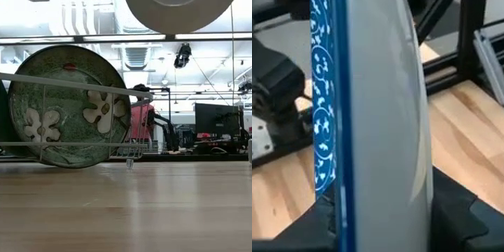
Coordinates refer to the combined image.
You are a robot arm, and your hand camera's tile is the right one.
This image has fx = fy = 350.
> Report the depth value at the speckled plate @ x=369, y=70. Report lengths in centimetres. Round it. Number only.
7
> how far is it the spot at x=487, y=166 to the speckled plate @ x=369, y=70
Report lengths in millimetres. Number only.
511
